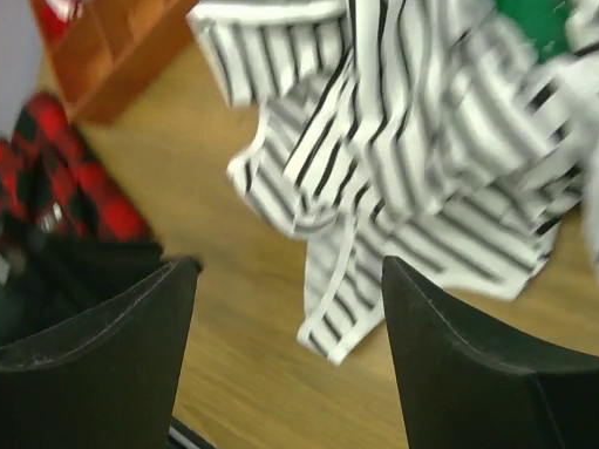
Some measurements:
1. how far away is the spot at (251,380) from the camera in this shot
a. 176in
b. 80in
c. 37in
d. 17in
d
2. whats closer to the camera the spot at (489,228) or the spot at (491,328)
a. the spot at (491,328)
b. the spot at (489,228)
a
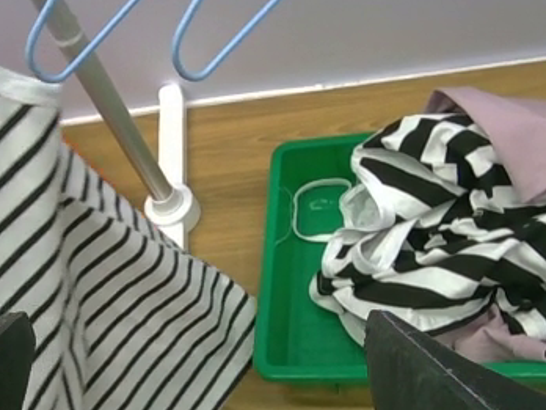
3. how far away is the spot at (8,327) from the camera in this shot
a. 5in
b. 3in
a
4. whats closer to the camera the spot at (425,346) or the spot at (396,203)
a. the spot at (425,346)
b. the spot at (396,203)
a
